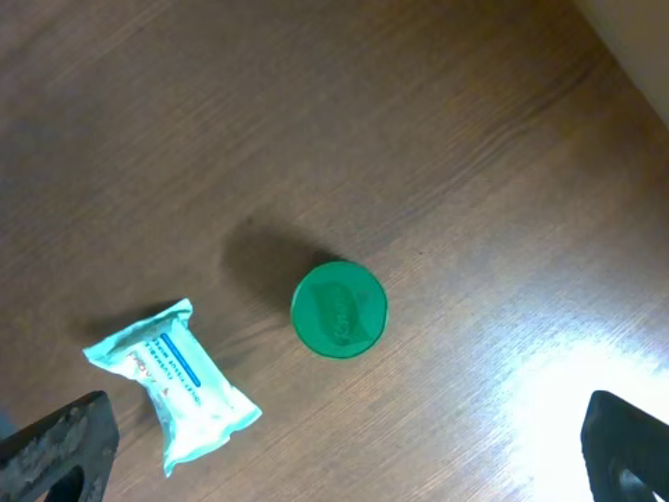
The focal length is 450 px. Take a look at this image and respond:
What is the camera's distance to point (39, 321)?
38.3 centimetres

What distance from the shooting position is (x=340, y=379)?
1.267 ft

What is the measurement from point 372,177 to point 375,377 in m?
0.171

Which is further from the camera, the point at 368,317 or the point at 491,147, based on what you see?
the point at 491,147

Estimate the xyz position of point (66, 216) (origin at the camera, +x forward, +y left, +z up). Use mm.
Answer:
(385, 224, 29)

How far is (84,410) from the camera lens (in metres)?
0.086

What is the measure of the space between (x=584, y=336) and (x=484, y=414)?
0.371ft

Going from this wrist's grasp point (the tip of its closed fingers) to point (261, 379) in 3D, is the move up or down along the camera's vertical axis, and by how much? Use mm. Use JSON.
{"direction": "down", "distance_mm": 74}

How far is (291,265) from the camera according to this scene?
1.270ft

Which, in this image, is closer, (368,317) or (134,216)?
(368,317)

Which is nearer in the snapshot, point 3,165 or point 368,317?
point 368,317

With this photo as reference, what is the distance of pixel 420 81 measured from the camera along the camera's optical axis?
39.2 cm

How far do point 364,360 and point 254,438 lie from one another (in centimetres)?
11.4

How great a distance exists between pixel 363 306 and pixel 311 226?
109mm

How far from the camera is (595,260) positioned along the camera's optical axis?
392 millimetres

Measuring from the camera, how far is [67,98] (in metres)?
0.387

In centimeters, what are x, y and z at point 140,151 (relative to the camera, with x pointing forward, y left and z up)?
(38.7, 16.3, 8.4)

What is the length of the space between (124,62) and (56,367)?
262mm

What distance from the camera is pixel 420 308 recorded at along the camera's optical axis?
0.388 meters

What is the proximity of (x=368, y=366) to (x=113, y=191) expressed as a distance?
261mm

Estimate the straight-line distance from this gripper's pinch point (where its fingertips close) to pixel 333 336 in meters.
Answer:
0.210

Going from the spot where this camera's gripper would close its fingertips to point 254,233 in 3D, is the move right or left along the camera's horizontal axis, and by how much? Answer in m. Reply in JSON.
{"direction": "left", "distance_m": 0.071}

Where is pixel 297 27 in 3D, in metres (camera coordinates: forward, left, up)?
(0.392, 0.032, 0.194)

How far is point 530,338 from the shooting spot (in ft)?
1.279

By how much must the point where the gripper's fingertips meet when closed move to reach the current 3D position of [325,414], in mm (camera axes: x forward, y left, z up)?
(291, 11, -105)
